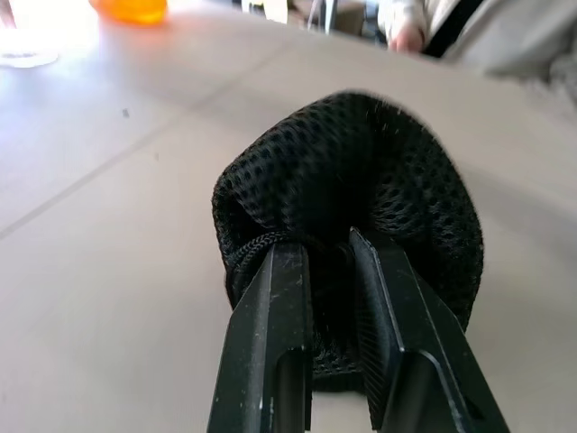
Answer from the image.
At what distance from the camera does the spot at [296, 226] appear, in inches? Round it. Maybe 4in.
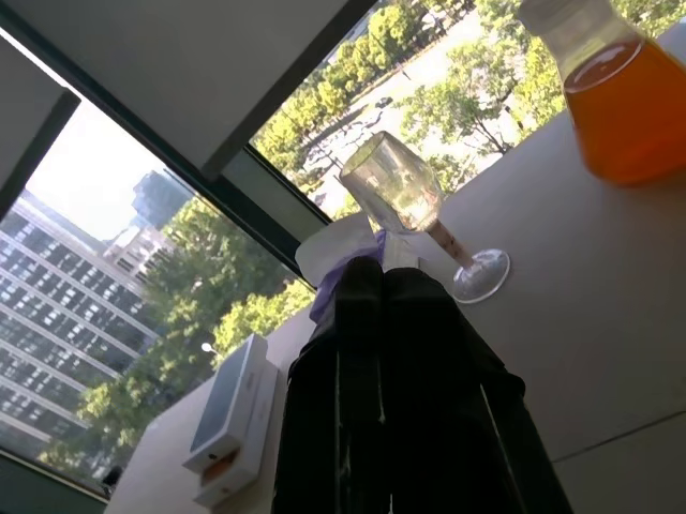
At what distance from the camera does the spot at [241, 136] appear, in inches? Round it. Maybe 31in.
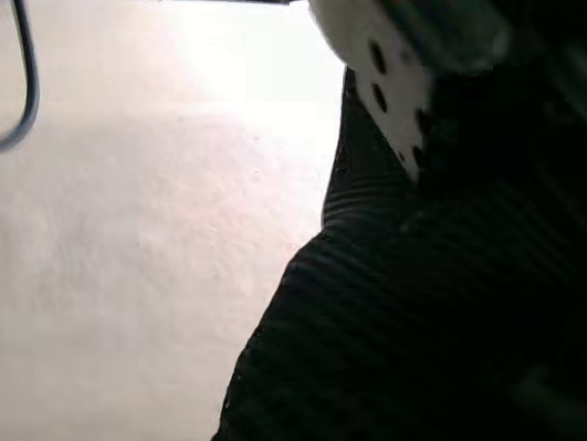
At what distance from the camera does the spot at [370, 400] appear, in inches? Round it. Maybe 2in.
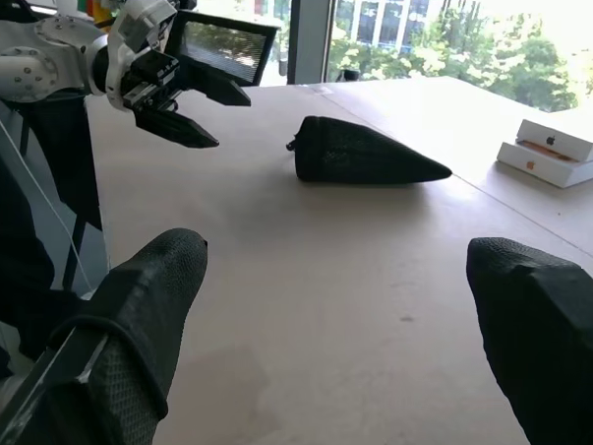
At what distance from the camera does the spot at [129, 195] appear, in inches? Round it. Maybe 14in.
